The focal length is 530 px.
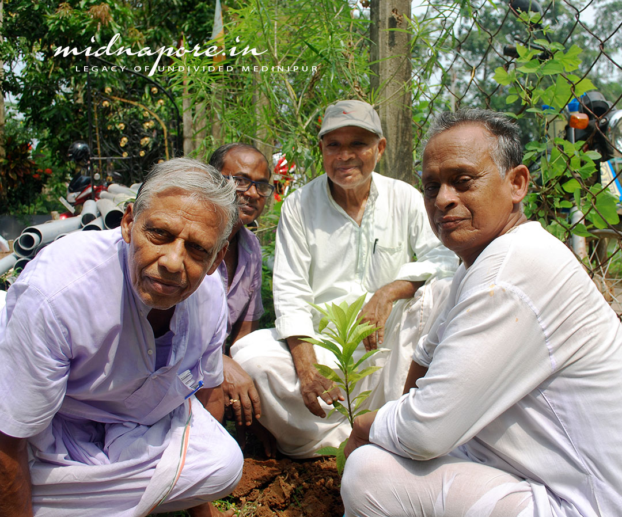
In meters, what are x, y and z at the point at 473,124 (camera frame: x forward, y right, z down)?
(1.59, 0.49, -0.41)

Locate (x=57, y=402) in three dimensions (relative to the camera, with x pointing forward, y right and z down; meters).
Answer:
(1.65, -0.79, 0.45)

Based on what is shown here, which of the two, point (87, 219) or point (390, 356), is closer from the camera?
point (390, 356)

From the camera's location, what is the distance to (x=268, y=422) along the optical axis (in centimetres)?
262

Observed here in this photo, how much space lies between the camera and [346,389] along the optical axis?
79.9 inches

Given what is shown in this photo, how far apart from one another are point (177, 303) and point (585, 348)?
3.94 ft

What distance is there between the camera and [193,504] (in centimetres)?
198

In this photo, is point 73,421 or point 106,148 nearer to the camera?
point 73,421

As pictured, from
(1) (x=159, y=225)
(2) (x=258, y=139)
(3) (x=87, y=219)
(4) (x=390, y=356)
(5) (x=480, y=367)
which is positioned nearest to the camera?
(5) (x=480, y=367)

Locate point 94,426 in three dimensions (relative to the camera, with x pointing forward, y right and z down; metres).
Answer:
(1.94, -0.80, 0.62)

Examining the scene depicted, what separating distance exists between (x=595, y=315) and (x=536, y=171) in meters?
1.69

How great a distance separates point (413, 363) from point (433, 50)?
1.71 metres

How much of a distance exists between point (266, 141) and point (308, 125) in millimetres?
357

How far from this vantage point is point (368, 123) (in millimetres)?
2732

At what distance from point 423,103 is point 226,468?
7.75 ft

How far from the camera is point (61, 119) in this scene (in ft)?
39.1

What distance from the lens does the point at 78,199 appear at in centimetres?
856

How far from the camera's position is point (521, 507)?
139 centimetres

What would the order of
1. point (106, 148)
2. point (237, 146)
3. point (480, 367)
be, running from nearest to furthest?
point (480, 367)
point (237, 146)
point (106, 148)

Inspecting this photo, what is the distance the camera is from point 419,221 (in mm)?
2834

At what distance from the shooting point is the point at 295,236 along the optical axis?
2.86 metres

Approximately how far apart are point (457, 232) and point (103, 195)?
4026 millimetres

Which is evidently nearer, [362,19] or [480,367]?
[480,367]
